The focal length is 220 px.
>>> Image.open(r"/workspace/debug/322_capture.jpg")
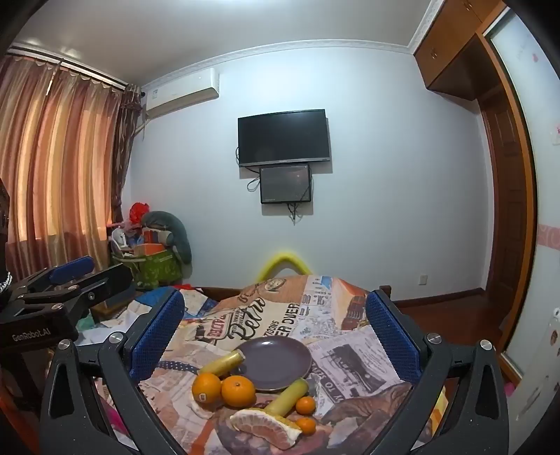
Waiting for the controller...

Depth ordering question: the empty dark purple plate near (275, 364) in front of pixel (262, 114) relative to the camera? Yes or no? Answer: Yes.
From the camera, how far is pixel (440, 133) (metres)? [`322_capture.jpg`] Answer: ~1.37 metres.
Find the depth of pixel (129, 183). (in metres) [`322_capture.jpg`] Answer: ~2.00 metres.
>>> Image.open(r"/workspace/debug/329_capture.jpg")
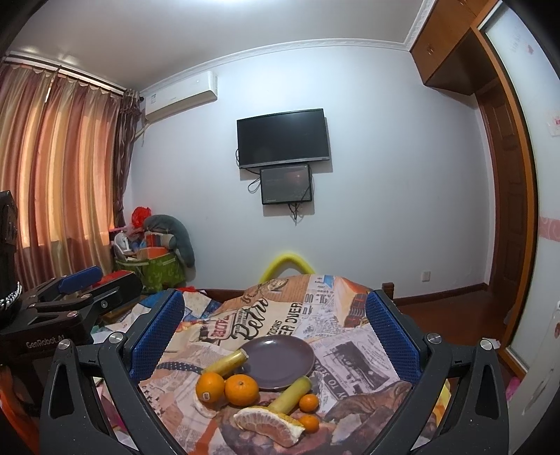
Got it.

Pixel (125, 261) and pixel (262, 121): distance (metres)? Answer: ~1.69 metres.
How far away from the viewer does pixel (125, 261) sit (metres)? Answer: ~1.60 metres.
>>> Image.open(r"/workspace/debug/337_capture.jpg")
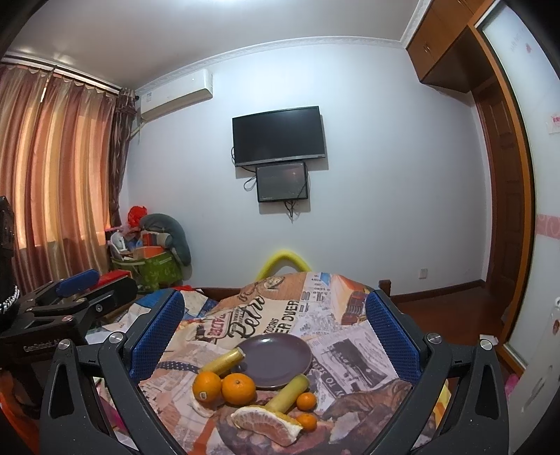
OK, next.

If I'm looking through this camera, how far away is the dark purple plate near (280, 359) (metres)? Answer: ~0.45 metres.
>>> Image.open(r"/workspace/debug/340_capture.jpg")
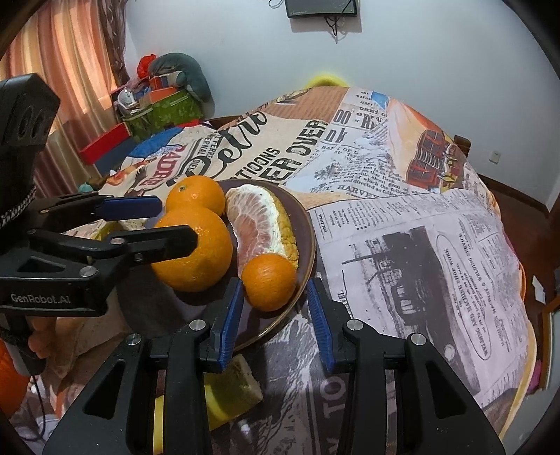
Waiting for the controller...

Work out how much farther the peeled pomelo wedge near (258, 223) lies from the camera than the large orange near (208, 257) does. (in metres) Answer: ~0.04 metres.
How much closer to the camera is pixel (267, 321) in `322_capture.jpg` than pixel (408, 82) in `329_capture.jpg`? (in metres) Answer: 0.68 metres.
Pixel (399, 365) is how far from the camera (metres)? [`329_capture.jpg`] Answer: ~0.07 metres.
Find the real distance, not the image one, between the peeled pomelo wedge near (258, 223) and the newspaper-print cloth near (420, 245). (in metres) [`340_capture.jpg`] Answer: ~0.15 metres.
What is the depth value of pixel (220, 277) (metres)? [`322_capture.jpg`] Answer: ~1.91 metres.
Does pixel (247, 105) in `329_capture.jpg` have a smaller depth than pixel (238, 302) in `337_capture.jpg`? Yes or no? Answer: No.
